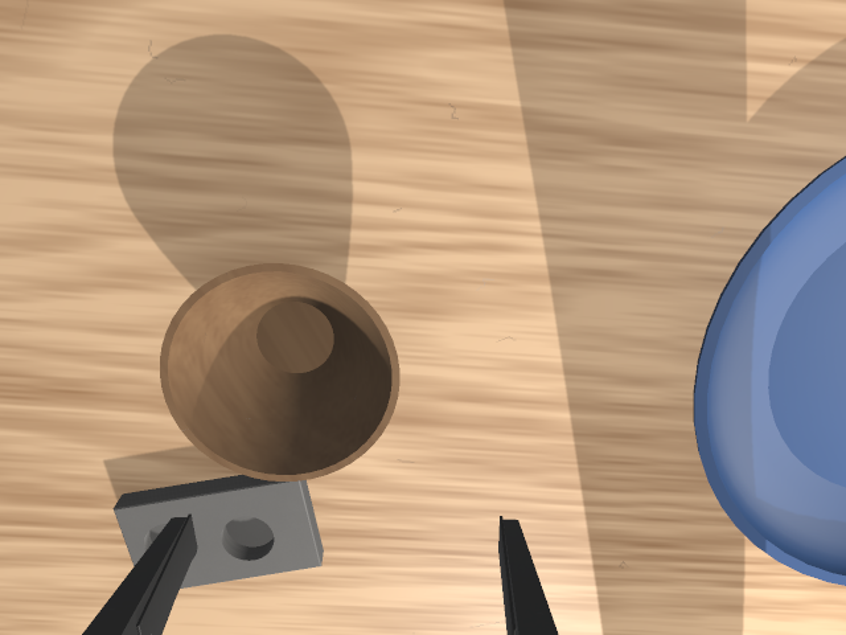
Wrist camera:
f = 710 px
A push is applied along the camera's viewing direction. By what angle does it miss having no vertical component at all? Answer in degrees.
70

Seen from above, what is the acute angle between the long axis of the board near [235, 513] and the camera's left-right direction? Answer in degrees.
9

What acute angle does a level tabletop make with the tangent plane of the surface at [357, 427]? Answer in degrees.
63

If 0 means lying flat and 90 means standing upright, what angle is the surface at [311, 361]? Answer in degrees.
1

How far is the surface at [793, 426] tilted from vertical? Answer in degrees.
90

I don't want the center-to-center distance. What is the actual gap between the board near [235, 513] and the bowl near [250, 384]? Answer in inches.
1

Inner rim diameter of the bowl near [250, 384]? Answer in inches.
3

